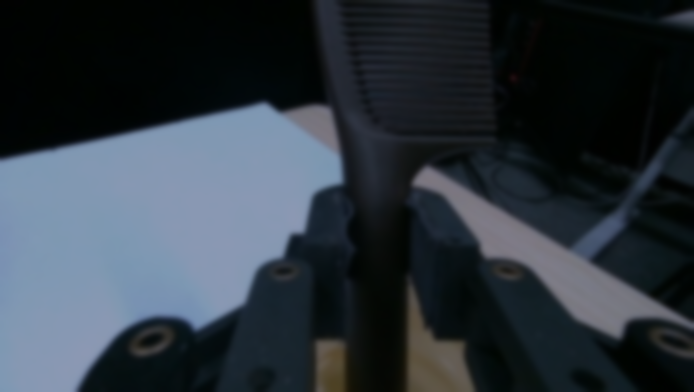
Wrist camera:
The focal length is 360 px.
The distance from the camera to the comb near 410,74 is 10.1 cm.
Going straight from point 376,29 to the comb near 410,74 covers 1.5 cm.
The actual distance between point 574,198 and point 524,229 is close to 137.6 cm.
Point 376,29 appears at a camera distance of 9.7 cm.
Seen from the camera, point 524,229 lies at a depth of 34.7 cm.
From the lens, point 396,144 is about 9.7 cm away.
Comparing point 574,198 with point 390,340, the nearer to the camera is point 390,340.
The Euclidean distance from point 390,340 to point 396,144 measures 5.5 cm.
